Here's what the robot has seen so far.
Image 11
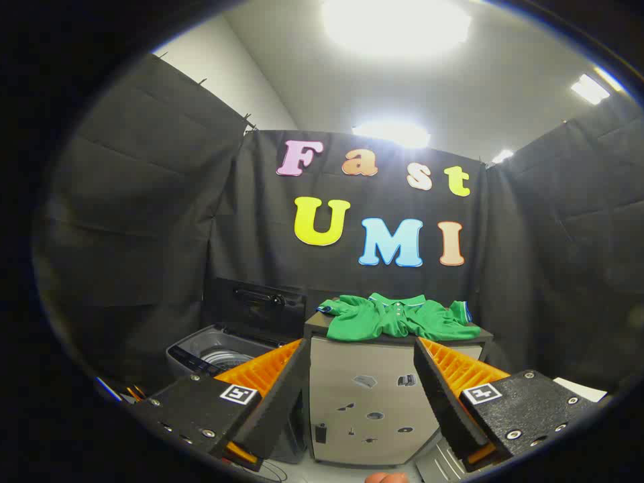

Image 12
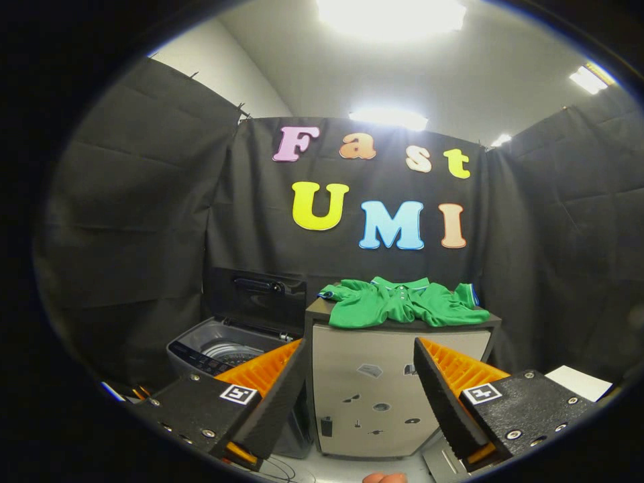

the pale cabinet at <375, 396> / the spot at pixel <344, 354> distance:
0.14 metres
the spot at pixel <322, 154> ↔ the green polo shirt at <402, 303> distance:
1.20 metres
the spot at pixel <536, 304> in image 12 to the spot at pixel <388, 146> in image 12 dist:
1.34 metres
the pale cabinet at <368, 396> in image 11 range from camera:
0.33 metres
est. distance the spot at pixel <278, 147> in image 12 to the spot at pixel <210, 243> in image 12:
0.76 metres
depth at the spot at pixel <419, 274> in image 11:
1.11 metres
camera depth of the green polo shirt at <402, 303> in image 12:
0.34 metres
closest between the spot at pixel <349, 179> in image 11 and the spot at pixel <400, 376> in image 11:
the spot at pixel <400, 376> in image 11
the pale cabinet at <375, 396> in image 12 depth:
0.32 metres
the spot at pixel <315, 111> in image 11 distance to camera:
2.37 metres
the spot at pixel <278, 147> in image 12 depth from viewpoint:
1.26 metres
